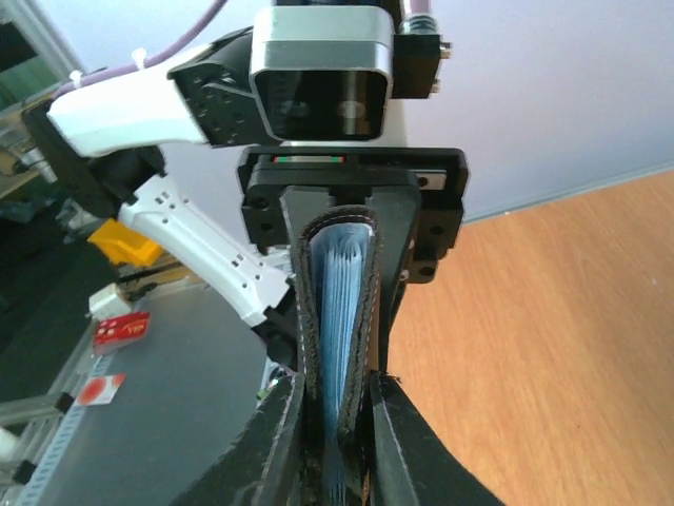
Question: What's the span of the red-and-white card at x=116, y=332 along its longest direction? In centimeters, please.
Answer: 11 cm end to end.

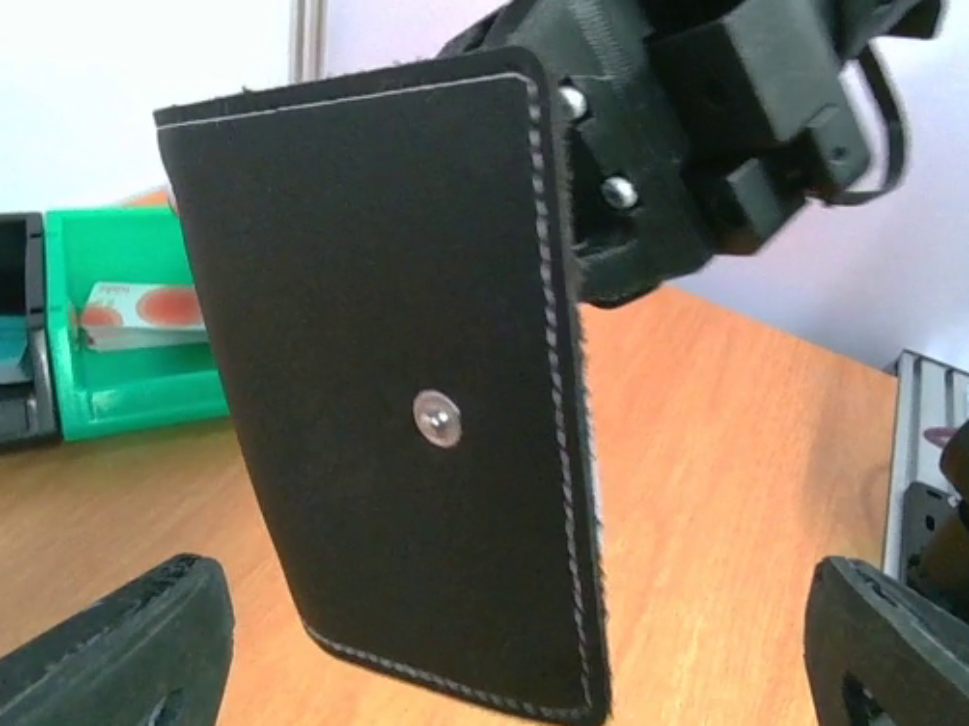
Question: What's the span of the card holder at x=375, y=221 along its longest direction? In centimeters, please.
Answer: 10 cm end to end.

